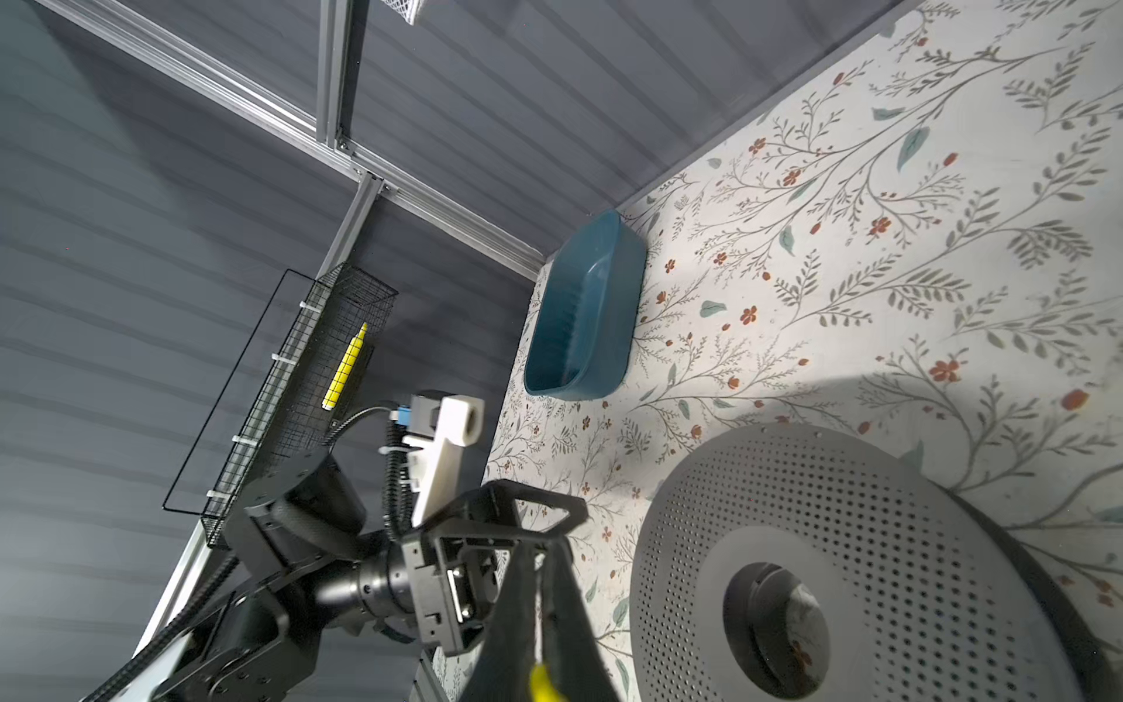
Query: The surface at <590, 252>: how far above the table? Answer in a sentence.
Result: It's 3 centimeters up.
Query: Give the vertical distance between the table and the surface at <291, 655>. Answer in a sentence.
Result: Its height is 25 centimeters.
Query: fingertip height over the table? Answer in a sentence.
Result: The tips are 24 centimeters up.
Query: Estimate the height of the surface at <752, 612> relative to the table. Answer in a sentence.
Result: It's 4 centimeters up.
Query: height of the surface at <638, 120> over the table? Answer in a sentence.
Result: It's 7 centimeters up.
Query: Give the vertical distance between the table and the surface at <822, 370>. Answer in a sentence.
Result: Its height is 0 centimeters.
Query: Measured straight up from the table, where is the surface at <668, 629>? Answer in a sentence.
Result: Its height is 7 centimeters.
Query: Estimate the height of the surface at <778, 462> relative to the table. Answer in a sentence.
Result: Its height is 7 centimeters.
